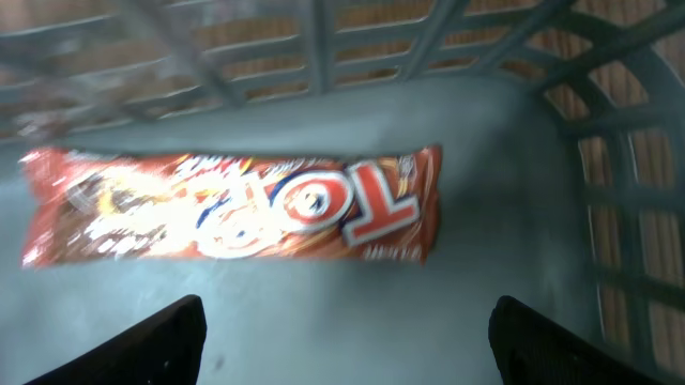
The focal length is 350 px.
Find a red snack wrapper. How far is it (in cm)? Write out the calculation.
Location: (186, 204)
Opposite edges: (40, 207), (437, 206)
Size in pixels = √((437 - 40)² + (207 - 206)²) = 397 px
Physical size ≈ 17.2 cm
Depth = focal length × physical size / size in pixels = 350 × 17.2 / 397 = 15.2 cm
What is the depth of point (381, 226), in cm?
14.5
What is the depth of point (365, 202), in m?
0.14
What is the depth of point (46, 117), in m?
0.12
